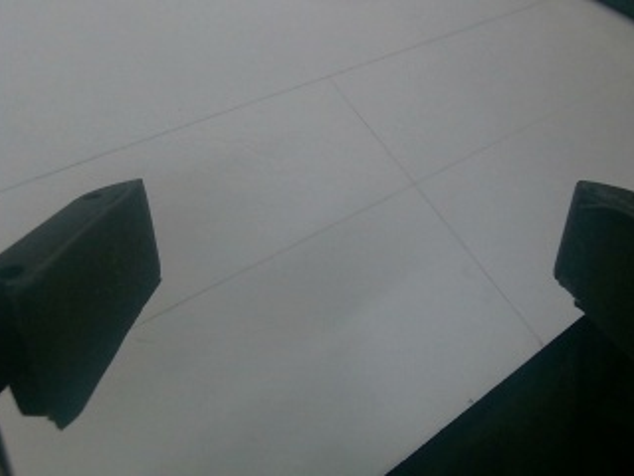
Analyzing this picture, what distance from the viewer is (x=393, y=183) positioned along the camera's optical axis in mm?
244

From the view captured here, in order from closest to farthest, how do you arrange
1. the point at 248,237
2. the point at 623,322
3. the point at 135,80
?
the point at 623,322 < the point at 248,237 < the point at 135,80

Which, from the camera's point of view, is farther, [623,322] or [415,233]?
[415,233]

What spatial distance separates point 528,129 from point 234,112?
0.189 meters

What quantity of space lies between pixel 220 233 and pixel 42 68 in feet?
0.481

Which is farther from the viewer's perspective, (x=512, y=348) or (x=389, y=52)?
(x=389, y=52)

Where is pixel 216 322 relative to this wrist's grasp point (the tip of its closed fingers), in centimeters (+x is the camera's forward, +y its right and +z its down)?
(8.6, -5.2, 4.2)

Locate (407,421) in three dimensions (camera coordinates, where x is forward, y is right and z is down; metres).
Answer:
(0.185, 0.039, 0.079)

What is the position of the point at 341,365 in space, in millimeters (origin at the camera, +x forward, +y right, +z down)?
(192, 11, 57)

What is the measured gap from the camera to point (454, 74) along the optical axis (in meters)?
0.293

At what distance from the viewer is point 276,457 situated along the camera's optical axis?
0.172 m

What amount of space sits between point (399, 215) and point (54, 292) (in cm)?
19.1

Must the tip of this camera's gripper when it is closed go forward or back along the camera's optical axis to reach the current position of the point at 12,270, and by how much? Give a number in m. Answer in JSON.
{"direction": "back", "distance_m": 0.046}

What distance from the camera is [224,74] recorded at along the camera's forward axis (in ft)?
0.868

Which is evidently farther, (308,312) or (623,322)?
(308,312)

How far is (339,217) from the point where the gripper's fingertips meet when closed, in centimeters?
12.1

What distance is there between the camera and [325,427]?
179 mm

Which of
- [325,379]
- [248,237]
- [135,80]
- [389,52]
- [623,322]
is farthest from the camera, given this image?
[389,52]

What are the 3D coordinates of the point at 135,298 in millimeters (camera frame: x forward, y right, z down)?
(84, -35, 12)

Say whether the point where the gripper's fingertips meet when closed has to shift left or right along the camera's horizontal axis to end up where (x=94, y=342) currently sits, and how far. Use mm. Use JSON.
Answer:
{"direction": "left", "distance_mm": 45}

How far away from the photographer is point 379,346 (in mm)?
199

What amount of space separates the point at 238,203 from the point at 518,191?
0.164m

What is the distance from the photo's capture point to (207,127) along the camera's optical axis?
24.4 cm

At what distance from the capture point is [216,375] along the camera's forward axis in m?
0.183

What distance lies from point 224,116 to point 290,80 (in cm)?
5.0

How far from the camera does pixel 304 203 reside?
0.753 feet

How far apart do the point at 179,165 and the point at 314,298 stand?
0.331 ft
